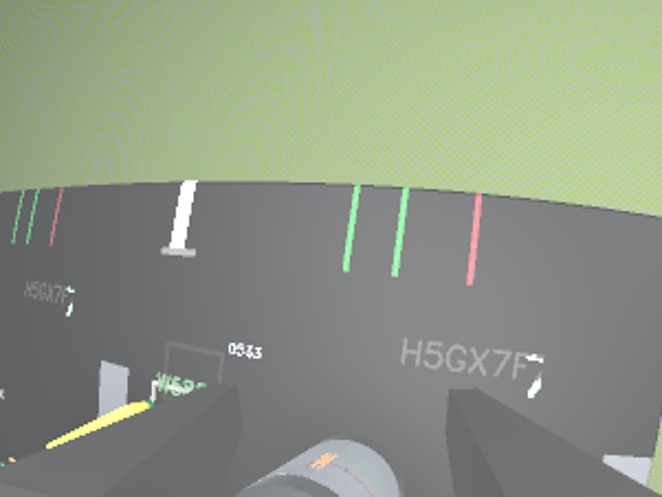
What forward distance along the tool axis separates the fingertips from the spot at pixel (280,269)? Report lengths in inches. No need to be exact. Approx. 7 inches.
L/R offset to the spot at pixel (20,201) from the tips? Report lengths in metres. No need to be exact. About 0.34 metres to the left.
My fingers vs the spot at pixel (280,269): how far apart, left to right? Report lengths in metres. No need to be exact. Should be 0.05 metres to the left.
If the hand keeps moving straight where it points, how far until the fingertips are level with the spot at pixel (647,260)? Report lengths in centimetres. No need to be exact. Estimated 12 centimetres.
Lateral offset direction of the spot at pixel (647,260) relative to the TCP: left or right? The answer is right.
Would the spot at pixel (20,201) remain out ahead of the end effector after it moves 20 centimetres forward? Yes
